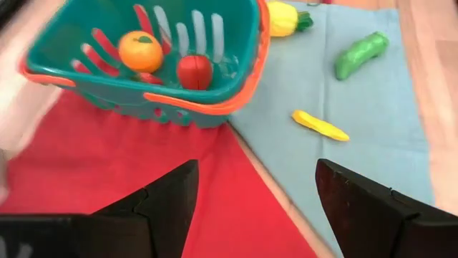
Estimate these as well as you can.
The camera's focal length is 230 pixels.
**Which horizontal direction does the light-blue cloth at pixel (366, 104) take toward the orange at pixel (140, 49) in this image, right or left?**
Left.

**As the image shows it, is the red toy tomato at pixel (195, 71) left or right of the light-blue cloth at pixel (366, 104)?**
Left.

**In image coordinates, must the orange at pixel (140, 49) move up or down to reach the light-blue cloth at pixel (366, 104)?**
Down.

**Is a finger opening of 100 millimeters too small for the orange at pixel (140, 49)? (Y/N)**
N.

